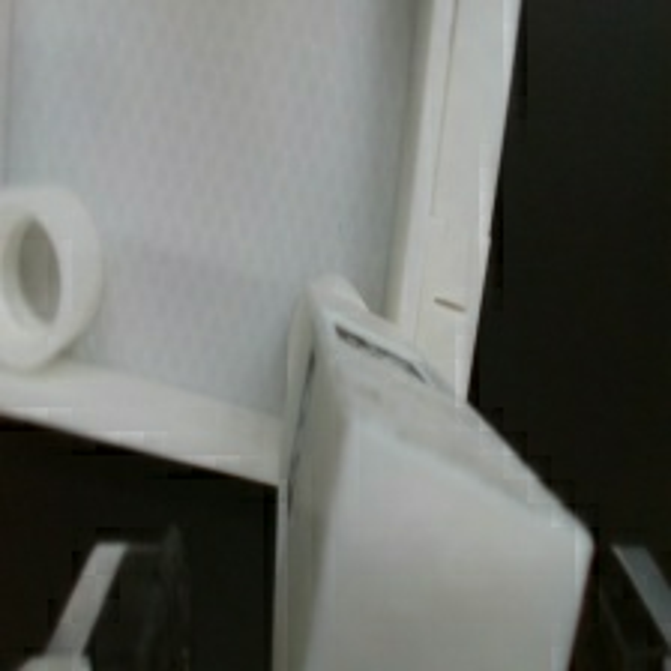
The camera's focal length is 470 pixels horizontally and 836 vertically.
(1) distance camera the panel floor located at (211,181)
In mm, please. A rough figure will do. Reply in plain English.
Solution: Estimated at 177 millimeters.
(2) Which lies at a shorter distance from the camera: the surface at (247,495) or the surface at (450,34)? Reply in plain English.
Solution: Should be the surface at (450,34).
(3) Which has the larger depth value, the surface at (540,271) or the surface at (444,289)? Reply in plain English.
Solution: Probably the surface at (540,271).
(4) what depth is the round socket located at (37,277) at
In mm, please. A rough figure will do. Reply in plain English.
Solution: Estimated at 175 millimeters.
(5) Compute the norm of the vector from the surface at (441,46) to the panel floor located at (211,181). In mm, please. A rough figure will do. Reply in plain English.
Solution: Estimated: 87 millimeters.
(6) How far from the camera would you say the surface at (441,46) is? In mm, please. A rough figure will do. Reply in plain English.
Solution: 155 millimeters.
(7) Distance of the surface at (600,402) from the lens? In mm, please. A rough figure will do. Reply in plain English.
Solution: It's about 202 millimeters away.
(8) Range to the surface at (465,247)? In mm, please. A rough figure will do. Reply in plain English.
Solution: Roughly 162 millimeters from the viewpoint.
